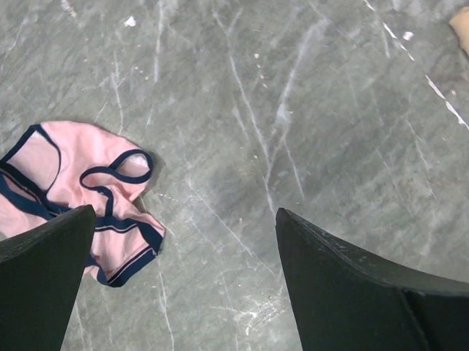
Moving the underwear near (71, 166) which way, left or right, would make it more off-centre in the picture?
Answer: left
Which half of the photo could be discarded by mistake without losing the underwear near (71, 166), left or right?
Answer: right
